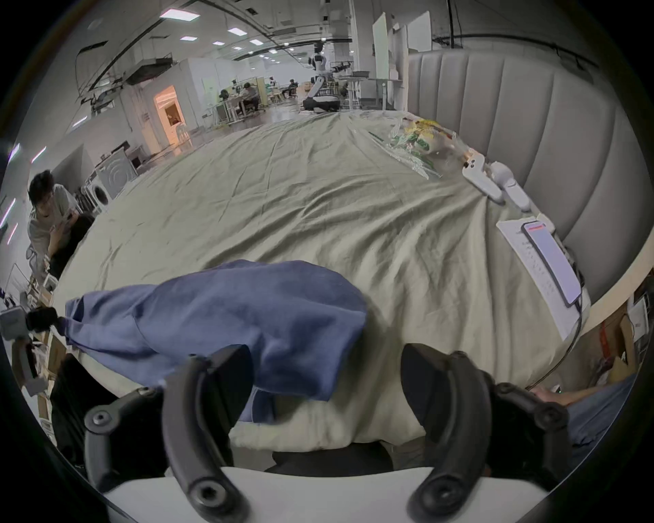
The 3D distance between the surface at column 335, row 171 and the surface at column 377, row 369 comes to 34.0 cm.
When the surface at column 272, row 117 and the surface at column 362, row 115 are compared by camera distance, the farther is the surface at column 272, row 117.
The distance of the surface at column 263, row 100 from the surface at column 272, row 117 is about 217.3 cm.
